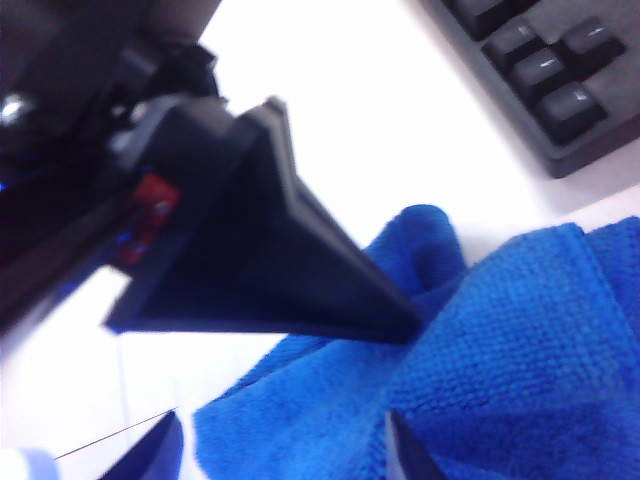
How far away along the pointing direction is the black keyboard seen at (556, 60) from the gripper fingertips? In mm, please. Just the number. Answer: 124
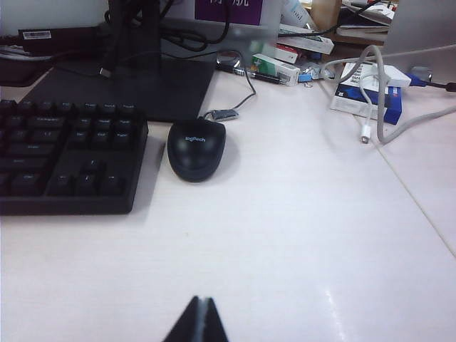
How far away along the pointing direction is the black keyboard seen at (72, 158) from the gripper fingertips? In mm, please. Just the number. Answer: 197
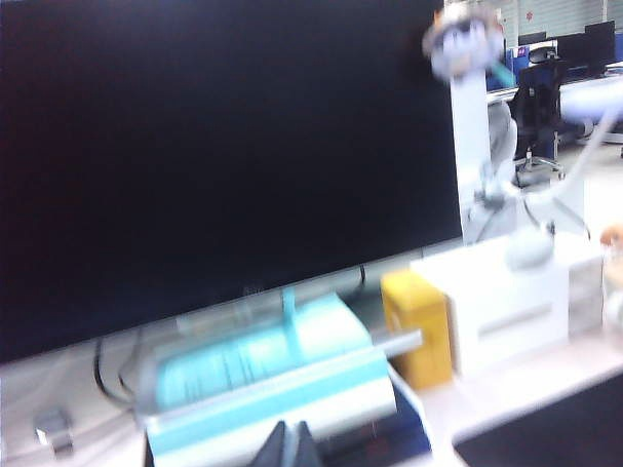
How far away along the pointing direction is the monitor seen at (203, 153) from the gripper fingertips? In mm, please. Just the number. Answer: 370
